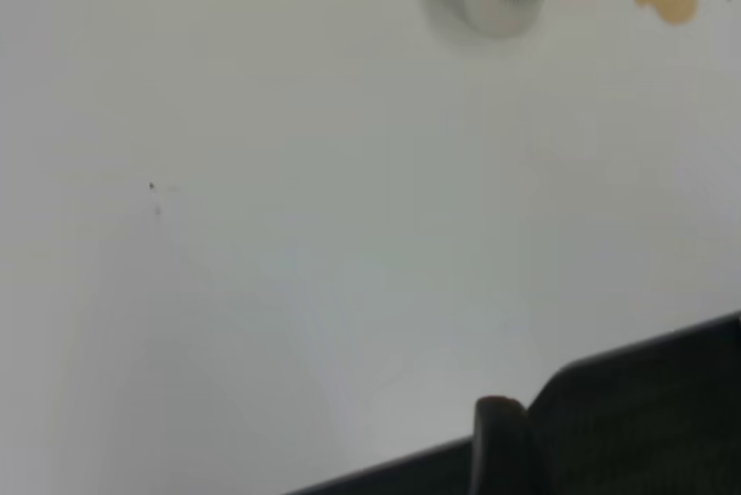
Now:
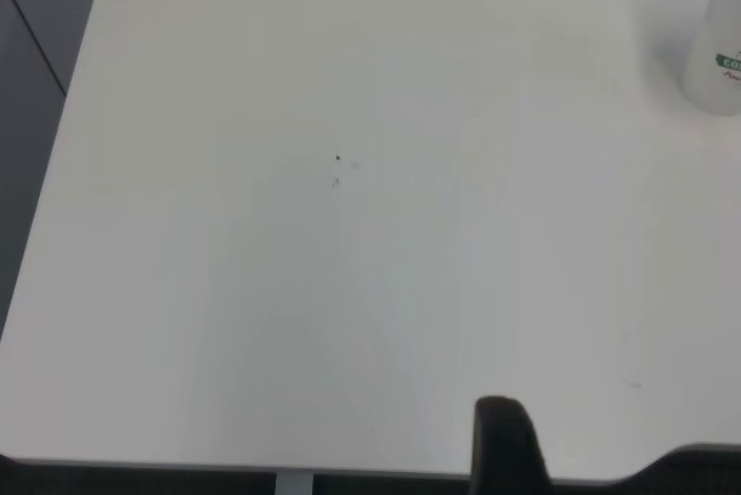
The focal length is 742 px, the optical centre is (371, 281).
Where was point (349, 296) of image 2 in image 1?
[208, 323]
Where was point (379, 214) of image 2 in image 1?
[214, 230]
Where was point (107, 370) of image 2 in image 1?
out of view
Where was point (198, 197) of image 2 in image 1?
[14, 270]
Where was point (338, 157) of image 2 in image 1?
[151, 186]
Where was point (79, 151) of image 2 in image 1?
out of view
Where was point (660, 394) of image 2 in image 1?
[530, 321]
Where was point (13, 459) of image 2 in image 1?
out of view
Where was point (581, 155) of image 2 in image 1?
[393, 112]
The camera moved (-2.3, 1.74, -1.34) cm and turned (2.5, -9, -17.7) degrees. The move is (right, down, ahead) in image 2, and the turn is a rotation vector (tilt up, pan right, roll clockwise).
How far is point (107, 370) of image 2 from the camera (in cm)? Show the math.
Match in image 1: out of view, so can't triangulate
Depth by eye ≈ 51.2 cm
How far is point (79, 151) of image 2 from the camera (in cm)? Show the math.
Match in image 1: out of view, so can't triangulate
Depth by eye ≈ 59.4 cm
